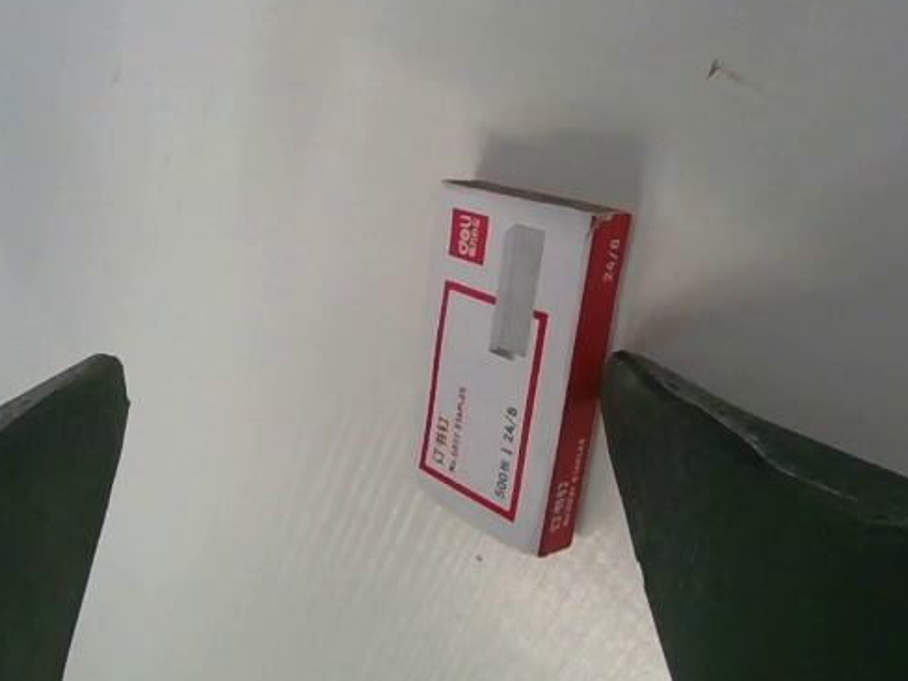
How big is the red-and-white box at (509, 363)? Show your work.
True size ≈ 6.9 cm
Opposite edges: (480, 525), (540, 193)
Size in the image = √((540 − 480)² + (525 − 193)²) = 337 px
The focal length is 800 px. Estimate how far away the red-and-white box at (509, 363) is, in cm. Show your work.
Depth = focal length × true size ÷ size in the image = 800 × 6.9 ÷ 337 = 16.4 cm
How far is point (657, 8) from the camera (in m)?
0.14
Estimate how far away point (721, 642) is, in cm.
10.1
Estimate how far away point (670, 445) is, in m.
0.12
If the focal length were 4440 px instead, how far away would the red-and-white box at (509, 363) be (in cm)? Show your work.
Depth = focal length × true size ÷ size in the image = 4440 × 6.9 ÷ 337 = 90.9 cm
